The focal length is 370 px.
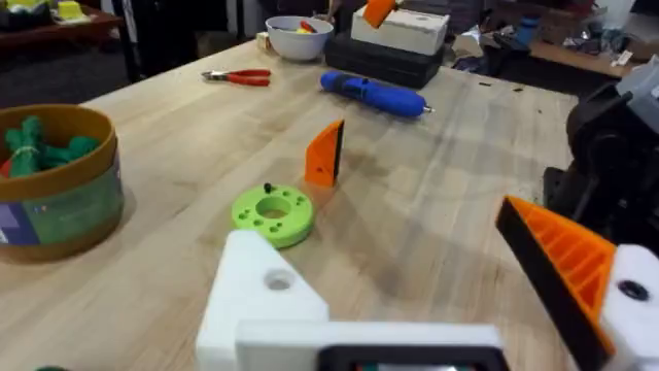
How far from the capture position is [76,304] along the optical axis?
0.317m

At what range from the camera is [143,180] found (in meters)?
0.460

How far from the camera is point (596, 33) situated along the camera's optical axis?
167.8 cm

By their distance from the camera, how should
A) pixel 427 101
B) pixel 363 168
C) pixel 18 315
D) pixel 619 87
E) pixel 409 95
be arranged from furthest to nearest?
pixel 427 101
pixel 409 95
pixel 363 168
pixel 619 87
pixel 18 315

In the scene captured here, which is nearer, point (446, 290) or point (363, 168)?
point (446, 290)

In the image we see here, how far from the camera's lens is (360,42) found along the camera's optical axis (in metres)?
0.813

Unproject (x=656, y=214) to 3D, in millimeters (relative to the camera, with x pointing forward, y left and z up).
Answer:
(388, -341, -26)

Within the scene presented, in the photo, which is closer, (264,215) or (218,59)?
(264,215)

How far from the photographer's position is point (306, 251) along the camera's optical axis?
387mm

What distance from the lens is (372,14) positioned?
37.8cm

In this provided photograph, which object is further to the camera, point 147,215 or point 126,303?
point 147,215

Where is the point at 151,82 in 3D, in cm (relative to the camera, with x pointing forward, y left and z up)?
(69.6, 32.4, 19.7)

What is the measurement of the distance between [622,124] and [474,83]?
507 mm

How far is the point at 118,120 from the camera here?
0.576 meters

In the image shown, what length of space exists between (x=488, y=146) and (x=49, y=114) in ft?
1.933

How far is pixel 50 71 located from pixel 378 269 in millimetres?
3490

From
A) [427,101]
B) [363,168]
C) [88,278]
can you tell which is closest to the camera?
[88,278]

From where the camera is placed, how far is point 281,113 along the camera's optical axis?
639 millimetres

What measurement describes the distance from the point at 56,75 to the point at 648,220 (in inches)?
139.18

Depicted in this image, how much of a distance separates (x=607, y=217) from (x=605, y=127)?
0.356 feet

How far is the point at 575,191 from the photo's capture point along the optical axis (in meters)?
0.429

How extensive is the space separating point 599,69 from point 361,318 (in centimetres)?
171.2

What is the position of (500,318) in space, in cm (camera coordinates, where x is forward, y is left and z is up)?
(34.0, -15.8, -11.8)
